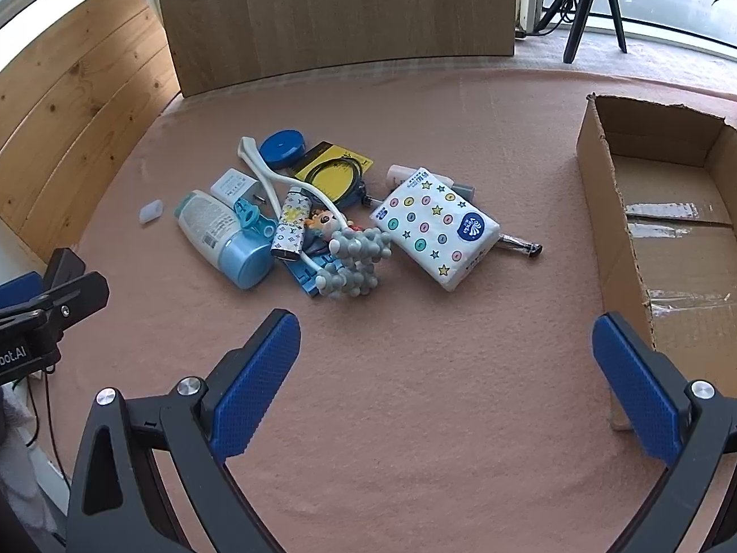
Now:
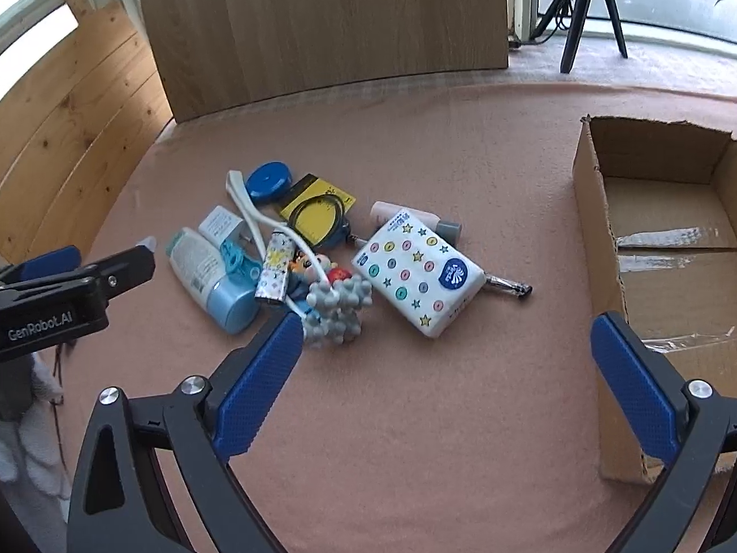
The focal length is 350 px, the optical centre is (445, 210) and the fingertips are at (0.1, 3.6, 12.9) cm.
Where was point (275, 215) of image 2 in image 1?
[291, 176]
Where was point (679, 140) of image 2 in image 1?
[676, 123]
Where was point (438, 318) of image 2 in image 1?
[456, 268]
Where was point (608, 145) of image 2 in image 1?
[611, 123]
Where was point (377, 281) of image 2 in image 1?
[396, 234]
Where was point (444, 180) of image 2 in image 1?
[456, 151]
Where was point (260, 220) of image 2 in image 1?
[276, 180]
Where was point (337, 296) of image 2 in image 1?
[359, 243]
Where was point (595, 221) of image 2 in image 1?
[602, 186]
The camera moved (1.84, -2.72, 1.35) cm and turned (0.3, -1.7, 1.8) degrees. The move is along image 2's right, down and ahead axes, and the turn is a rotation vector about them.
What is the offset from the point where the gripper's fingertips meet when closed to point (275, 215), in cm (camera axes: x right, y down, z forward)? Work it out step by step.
Match in image 1: (291, 176)
Lens distortion: too large to triangulate
Depth by eye ≈ 29.0 cm
Right of the camera ≈ -15.4 cm
Down from the camera ≈ 0.5 cm
From the fingertips = (right, down, depth) - fingertips = (-15.4, 0.5, 29.0) - (0.1, 3.6, 12.9) = (-15.5, -3.1, 16.1) cm
Between the fingers? no
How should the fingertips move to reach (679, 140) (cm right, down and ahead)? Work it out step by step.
Match in image 1: (676, 123)
Lens distortion: too large to triangulate
Depth by eye ≈ 24.7 cm
Right of the camera ≈ 20.1 cm
Down from the camera ≈ -6.0 cm
From the fingertips = (right, down, depth) - fingertips = (20.1, -6.0, 24.7) - (0.1, 3.6, 12.9) = (20.0, -9.6, 11.8) cm
Between the fingers? no
